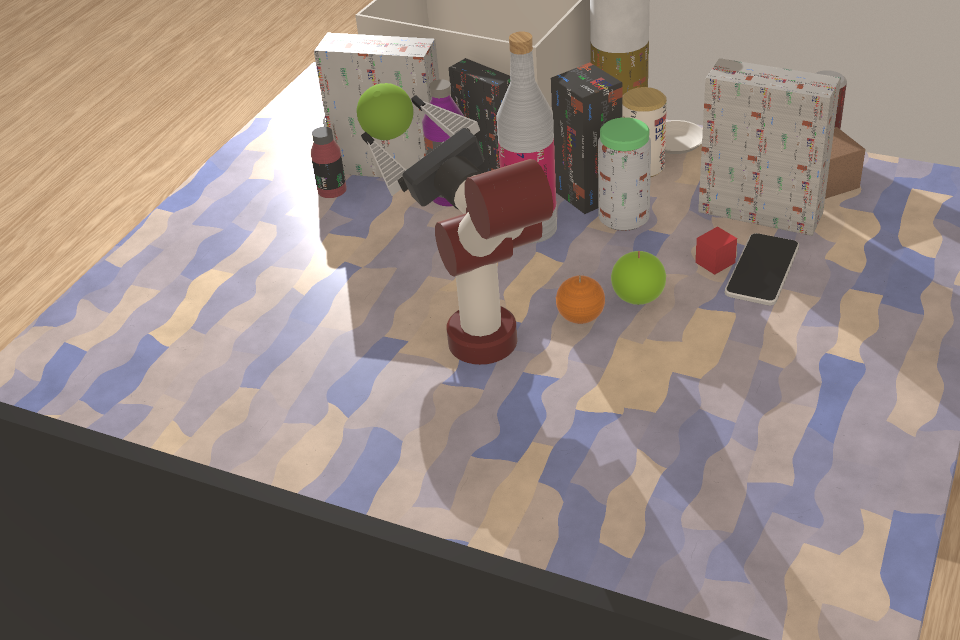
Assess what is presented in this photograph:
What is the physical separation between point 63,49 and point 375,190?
2603mm

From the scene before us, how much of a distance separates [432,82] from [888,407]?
29.89 inches

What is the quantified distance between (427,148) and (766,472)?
2.301ft

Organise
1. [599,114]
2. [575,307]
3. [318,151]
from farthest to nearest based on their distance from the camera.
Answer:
[318,151]
[599,114]
[575,307]

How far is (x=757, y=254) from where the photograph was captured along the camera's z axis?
1.676 m

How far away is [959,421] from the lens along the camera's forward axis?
1.423m

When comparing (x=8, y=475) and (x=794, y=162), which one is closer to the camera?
(x=8, y=475)

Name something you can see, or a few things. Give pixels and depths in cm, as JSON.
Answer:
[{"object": "box", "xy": [580, 130], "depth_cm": 170.4}, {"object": "bowl", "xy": [682, 136], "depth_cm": 192.5}]

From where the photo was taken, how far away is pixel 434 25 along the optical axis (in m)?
2.037

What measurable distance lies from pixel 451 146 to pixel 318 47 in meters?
0.341

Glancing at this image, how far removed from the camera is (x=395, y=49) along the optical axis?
1769mm

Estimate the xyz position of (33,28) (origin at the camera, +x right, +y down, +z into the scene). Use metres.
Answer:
(-1.524, -0.995, 4.207)

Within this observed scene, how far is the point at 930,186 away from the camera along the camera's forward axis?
1783 mm

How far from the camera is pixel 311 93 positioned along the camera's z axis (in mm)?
2120

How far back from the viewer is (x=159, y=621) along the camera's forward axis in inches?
54.63

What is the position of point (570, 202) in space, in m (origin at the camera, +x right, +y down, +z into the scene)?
(0.133, -0.173, 1.810)

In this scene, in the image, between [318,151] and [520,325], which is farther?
[318,151]

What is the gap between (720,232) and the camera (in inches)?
65.50
